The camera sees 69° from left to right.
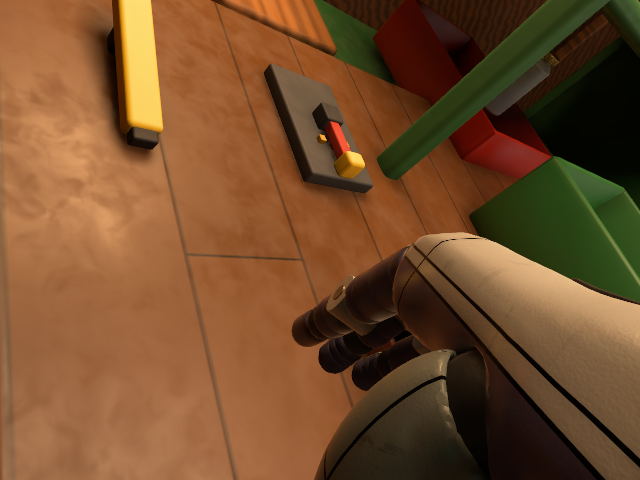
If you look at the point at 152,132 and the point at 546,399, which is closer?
the point at 546,399

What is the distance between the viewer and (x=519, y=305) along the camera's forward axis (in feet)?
0.261

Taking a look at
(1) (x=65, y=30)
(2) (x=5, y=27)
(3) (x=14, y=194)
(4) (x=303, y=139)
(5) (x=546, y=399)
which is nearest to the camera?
(5) (x=546, y=399)

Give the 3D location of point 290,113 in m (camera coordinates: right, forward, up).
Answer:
(-0.040, 0.631, 0.170)

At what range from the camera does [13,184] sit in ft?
1.186

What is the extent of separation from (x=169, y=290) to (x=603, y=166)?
6.139 feet

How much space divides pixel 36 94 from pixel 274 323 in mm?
298

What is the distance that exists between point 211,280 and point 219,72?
319 millimetres

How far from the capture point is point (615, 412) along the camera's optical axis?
5.5 centimetres

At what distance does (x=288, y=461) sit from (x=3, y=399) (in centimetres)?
20.9

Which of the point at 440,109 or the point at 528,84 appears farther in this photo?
the point at 528,84

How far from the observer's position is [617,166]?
1.755 metres

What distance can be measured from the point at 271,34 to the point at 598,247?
0.610 m

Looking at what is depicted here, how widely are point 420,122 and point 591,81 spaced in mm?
1523

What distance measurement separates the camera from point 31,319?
0.319m

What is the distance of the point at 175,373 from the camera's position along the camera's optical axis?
362mm

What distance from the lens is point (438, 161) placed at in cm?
92.6

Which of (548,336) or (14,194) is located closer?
(548,336)

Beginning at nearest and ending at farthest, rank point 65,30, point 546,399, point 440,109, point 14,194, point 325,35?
point 546,399 < point 14,194 < point 65,30 < point 440,109 < point 325,35

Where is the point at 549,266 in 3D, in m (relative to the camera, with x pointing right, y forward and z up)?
(0.370, 0.757, -0.043)

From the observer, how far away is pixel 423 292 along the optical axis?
4.22 inches

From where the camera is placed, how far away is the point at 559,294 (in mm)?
79

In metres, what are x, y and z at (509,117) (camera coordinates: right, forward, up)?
(0.500, 1.240, 0.323)
